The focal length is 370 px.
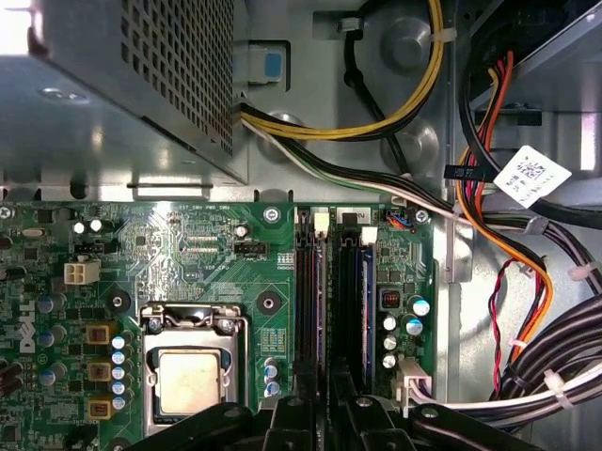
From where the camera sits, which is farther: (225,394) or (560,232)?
(225,394)

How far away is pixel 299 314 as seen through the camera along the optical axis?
15.7 centimetres

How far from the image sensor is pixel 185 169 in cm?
13.4

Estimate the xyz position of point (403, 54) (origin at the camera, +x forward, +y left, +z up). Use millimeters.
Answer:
(190, -53, 89)

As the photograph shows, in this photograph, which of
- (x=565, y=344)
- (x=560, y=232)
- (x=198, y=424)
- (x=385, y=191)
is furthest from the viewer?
(x=385, y=191)

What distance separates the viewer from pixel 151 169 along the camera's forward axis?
0.445 ft

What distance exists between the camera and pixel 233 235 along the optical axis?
18.3cm

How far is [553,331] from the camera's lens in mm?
126

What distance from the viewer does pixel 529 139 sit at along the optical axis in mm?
185

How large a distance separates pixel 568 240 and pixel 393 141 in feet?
0.285

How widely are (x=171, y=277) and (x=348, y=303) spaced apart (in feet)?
0.284

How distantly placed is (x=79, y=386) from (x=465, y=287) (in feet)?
0.659

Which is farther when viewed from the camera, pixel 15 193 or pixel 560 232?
pixel 15 193

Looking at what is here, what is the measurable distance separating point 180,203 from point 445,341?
0.496ft

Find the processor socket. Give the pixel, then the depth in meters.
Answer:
[193, 376], 0.178 meters

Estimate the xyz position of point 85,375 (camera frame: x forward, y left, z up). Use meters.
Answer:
(0.184, 0.107, -0.073)

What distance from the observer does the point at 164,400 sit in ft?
0.586

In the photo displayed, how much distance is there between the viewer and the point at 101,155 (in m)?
0.105
